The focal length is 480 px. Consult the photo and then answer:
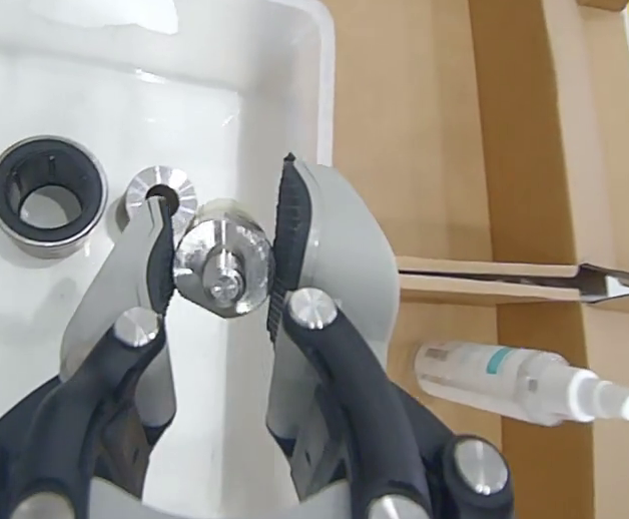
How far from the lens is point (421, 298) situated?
342 mm

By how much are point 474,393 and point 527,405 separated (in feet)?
0.12

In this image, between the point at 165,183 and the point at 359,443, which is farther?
the point at 165,183

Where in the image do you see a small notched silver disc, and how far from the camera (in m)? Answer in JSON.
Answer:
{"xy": [158, 180], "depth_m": 0.240}

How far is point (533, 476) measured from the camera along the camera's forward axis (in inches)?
14.79

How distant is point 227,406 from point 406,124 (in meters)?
0.25

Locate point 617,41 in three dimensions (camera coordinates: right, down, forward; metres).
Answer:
(0.346, -0.248, 0.554)

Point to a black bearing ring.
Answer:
(48,184)

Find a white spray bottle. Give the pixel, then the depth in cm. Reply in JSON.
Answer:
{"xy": [524, 383], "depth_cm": 28.5}

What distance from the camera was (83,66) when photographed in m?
0.27

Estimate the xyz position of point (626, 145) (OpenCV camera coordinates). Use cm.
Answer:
(33.3, -12.2, 53.9)

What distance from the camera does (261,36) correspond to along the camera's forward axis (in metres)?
0.26

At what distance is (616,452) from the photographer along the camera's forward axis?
0.40m

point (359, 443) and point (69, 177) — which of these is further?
point (69, 177)

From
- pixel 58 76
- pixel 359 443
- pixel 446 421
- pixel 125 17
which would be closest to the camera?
pixel 359 443

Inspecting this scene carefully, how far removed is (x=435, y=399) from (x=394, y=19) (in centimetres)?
29.9

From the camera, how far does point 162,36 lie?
25.4cm

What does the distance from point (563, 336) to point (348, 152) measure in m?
0.20

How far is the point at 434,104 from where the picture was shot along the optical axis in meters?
0.40

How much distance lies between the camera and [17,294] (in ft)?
0.82
